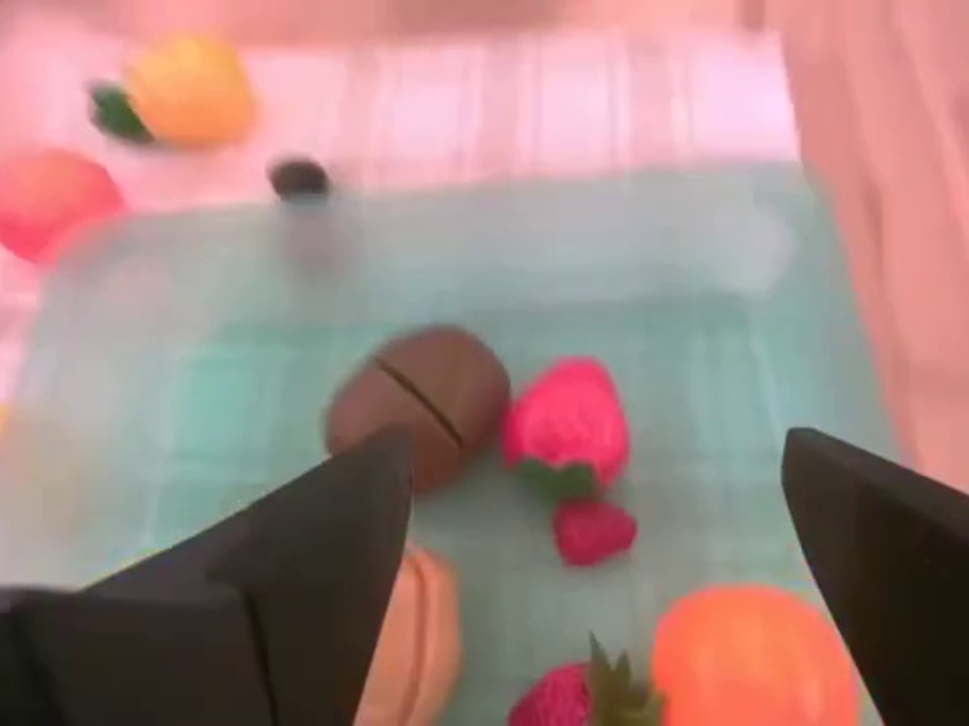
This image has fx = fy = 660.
Question: If the camera wanted to lean toward the orange pumpkin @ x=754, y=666, which way would it lean, right or left?
Answer: Right.

Question: Viewing this image upside down (turned, not mirrored), which side of the orange pumpkin is the strawberry @ x=564, y=424 on, right or left?
Answer: Right.

Question: In a y-up frame laid over the photo, is the y component of the offset vector from the strawberry @ x=564, y=424 toward the orange pumpkin negative or positive?
Answer: Negative.

Question: Calling sorted(objects, key=lambda o: o.y) on pixel coordinates with y pointing down, which is last, the strawberry @ x=564, y=424 or the orange pumpkin?
Answer: The orange pumpkin.

